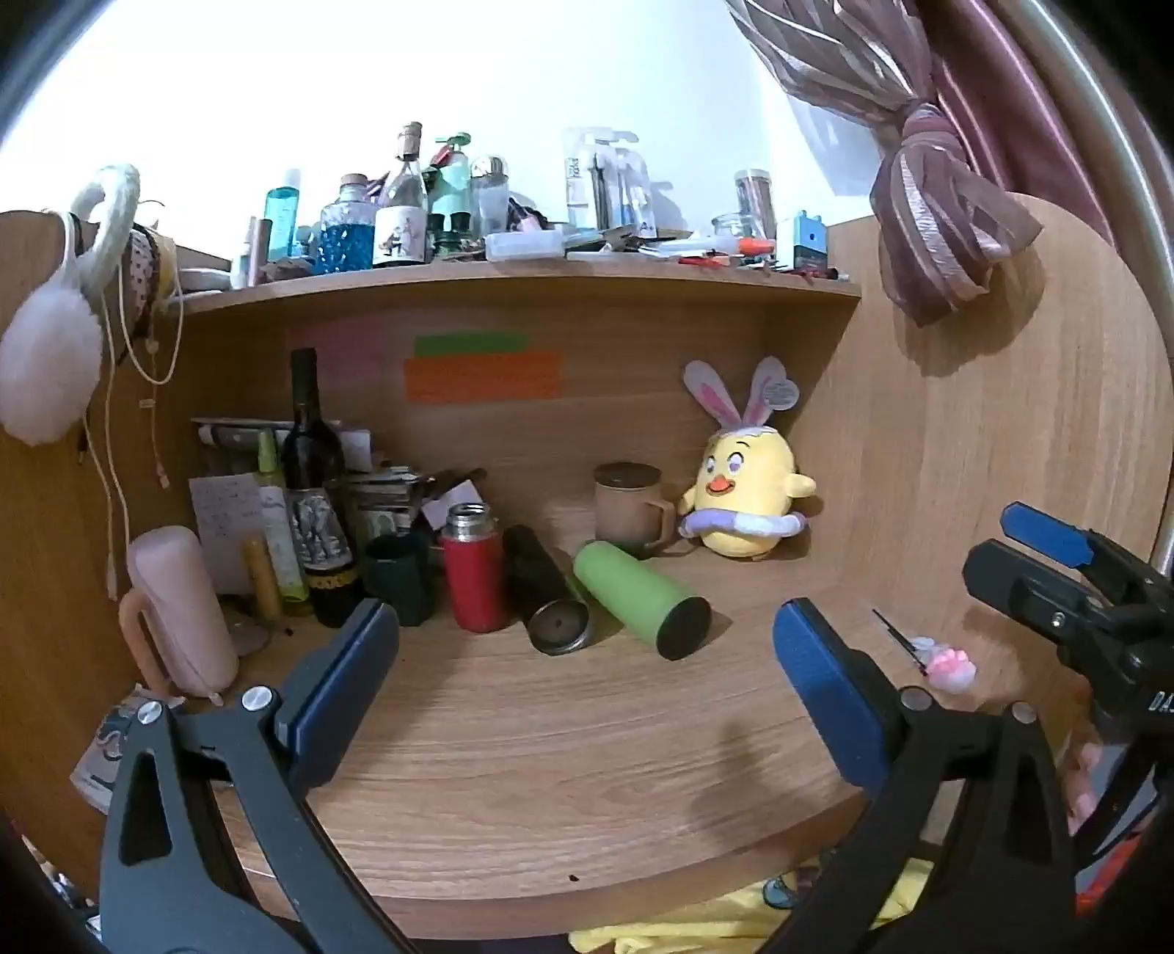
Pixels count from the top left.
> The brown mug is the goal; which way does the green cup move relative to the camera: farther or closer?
Farther.
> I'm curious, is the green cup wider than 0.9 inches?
Yes.
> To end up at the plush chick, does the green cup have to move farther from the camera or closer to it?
Farther.
